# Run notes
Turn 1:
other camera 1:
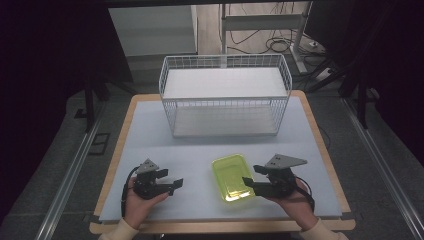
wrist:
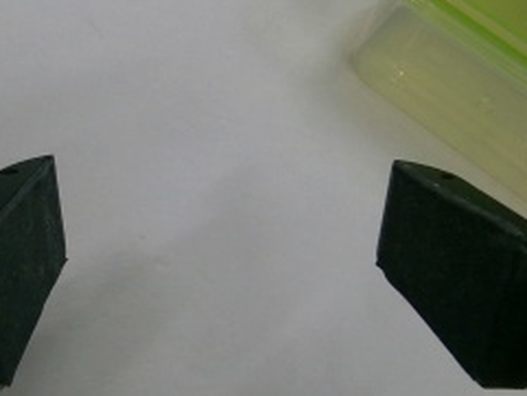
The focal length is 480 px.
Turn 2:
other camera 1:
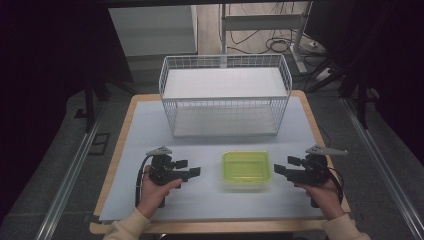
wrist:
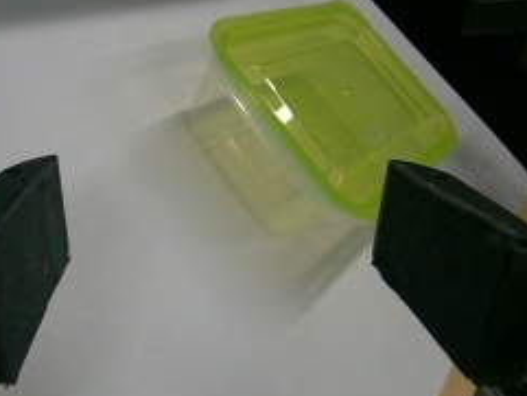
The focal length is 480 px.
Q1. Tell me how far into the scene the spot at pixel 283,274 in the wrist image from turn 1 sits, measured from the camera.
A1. 15.2 centimeters

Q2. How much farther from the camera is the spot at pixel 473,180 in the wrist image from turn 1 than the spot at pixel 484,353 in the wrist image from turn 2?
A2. 13.4 centimeters

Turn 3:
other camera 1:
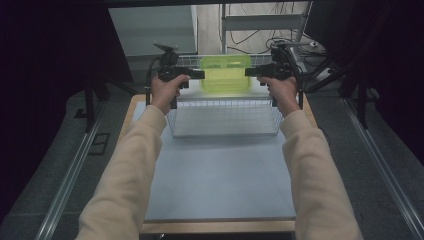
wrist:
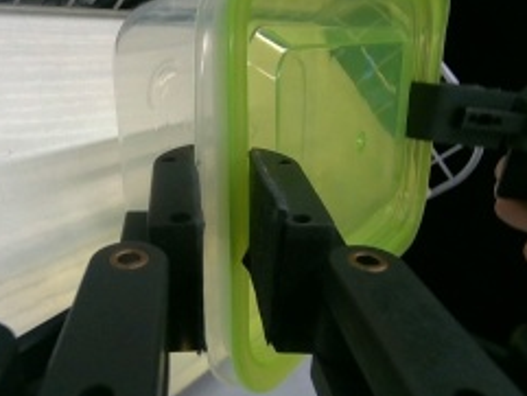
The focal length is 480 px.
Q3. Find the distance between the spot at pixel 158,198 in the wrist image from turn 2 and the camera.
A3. 20.5 centimeters

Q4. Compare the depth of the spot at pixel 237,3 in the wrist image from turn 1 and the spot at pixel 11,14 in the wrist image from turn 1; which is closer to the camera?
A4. the spot at pixel 11,14 in the wrist image from turn 1

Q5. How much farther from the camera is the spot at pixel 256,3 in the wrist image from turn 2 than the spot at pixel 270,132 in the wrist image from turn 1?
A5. 17.1 centimeters

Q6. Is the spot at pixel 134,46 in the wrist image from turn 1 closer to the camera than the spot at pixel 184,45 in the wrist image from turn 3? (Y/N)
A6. N

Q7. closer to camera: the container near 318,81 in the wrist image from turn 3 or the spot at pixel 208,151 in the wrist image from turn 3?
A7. the spot at pixel 208,151 in the wrist image from turn 3

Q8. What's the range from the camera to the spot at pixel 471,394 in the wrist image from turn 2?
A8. 26.4 centimeters

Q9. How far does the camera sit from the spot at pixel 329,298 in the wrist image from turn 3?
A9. 7.9 centimeters

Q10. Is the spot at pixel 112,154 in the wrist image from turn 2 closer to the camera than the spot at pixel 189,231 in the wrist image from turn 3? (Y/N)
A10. N

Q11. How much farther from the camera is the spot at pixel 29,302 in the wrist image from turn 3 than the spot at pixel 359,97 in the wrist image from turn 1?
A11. 9.0 centimeters

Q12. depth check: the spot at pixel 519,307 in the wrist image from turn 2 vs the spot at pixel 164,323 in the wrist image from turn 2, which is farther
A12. the spot at pixel 164,323 in the wrist image from turn 2

